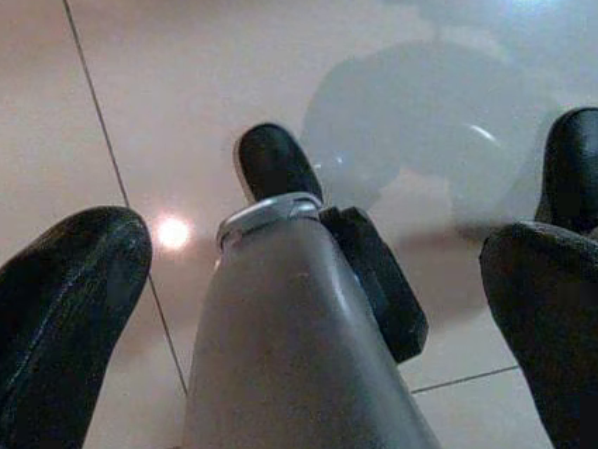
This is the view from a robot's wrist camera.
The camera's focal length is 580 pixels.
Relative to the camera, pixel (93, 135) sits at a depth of 58.0 centimetres.
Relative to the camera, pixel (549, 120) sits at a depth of 58.7 centimetres.
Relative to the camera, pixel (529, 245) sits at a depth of 9.3 centimetres.
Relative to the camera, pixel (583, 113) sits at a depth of 59.8 centimetres.
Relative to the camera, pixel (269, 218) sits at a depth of 28.1 centimetres.
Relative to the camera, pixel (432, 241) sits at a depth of 61.8 centimetres.
